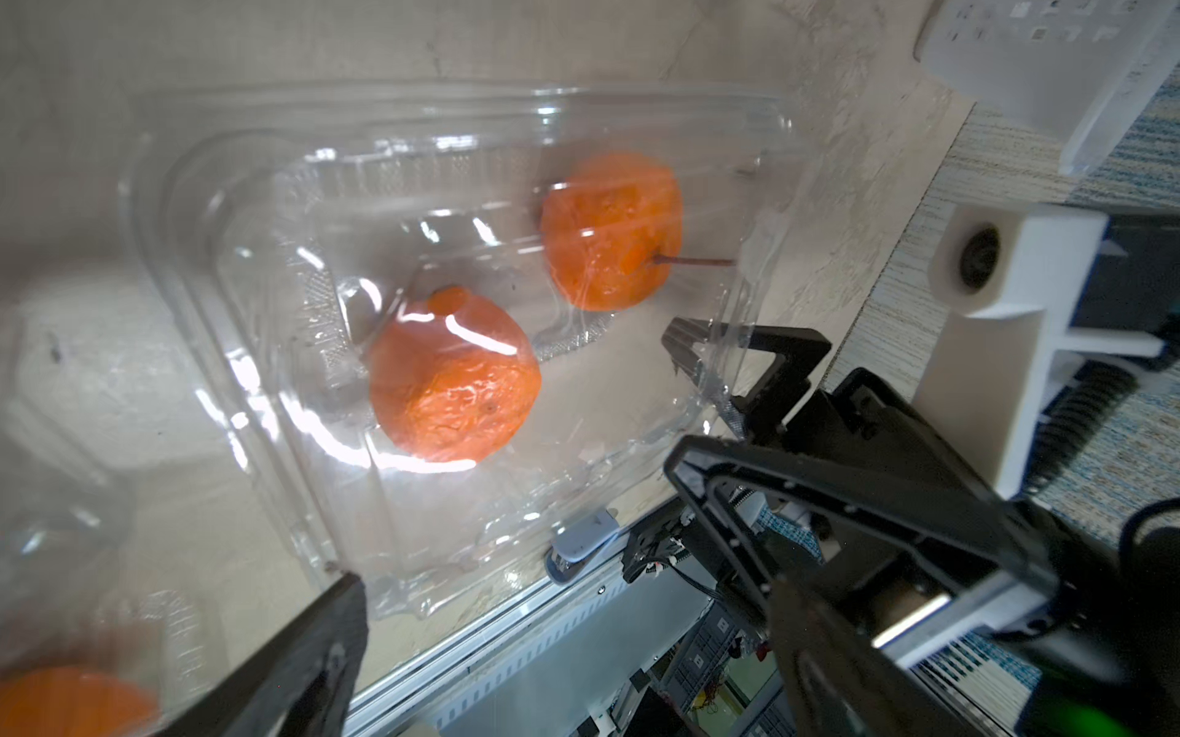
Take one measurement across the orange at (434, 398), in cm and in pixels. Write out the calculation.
Real size ≈ 6.0 cm
Edges: (396, 444), (505, 313)
Apparent size = sqrt((505 - 396)^2 + (444 - 313)^2) = 170 px
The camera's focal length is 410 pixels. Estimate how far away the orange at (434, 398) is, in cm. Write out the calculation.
Depth = focal length * real size / apparent size = 410 * 6.0 / 170 = 14.5 cm
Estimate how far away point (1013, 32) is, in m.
0.24
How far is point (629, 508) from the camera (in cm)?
36.6
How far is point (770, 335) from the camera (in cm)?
21.4
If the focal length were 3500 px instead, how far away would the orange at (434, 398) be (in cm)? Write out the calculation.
Depth = focal length * real size / apparent size = 3500 * 6.0 / 170 = 123.5 cm
